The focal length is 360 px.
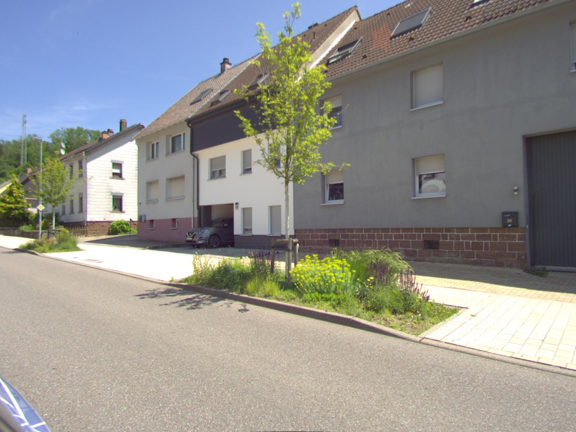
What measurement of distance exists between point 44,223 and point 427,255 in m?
34.5

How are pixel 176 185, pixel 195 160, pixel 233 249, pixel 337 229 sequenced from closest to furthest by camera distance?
pixel 337 229 < pixel 233 249 < pixel 195 160 < pixel 176 185

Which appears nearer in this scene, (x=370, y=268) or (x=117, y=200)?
(x=370, y=268)

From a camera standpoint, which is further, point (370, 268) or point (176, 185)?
point (176, 185)

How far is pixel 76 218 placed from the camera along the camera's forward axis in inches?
1322

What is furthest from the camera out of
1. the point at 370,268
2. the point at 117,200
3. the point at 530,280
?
the point at 117,200

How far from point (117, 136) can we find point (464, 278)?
110 ft

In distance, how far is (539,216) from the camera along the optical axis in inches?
382

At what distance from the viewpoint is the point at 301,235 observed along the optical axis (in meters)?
14.9

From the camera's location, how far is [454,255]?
1079cm

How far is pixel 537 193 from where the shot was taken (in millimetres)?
9731

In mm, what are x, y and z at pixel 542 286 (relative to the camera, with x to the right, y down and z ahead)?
(5326, 1440, 7424)

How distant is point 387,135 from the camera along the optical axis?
12.3 metres

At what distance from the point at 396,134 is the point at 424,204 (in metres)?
2.49

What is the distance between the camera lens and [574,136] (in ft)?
30.2

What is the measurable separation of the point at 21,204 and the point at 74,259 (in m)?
38.1

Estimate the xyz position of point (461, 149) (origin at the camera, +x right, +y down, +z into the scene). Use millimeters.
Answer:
(5157, -1908, 10566)

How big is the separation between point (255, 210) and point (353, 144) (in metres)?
5.85

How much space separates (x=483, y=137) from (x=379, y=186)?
3.51 meters

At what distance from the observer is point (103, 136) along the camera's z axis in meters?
40.0

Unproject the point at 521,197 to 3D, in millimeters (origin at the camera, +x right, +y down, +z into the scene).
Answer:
(6256, -486, 9517)

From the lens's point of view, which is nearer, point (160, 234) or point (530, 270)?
point (530, 270)

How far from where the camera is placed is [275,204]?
52.2ft
